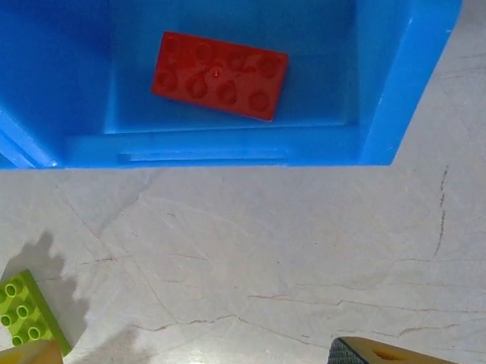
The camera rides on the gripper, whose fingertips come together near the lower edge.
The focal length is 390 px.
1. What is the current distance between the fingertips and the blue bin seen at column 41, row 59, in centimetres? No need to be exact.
Something like 14 centimetres.
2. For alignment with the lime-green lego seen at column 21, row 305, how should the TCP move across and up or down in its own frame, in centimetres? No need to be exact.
It's 11 centimetres to the left and 9 centimetres down.
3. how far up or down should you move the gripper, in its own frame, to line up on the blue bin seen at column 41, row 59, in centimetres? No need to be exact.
The gripper's vertical error to the blue bin seen at column 41, row 59, expressed in its own frame, is 6 centimetres up.
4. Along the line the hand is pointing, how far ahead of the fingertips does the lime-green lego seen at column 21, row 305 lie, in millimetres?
The lime-green lego seen at column 21, row 305 is 132 millimetres ahead.
